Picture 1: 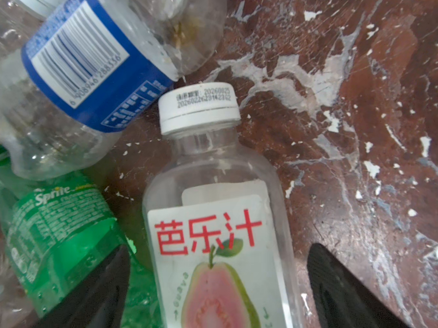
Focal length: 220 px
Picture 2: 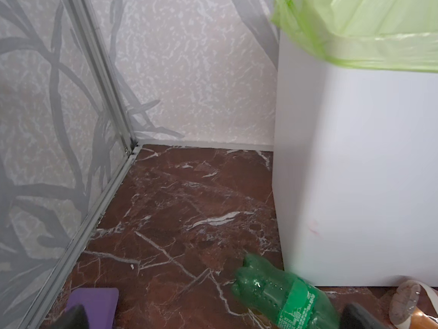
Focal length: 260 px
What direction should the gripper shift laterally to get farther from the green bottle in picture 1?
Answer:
Right
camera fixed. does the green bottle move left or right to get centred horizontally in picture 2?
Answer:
Left
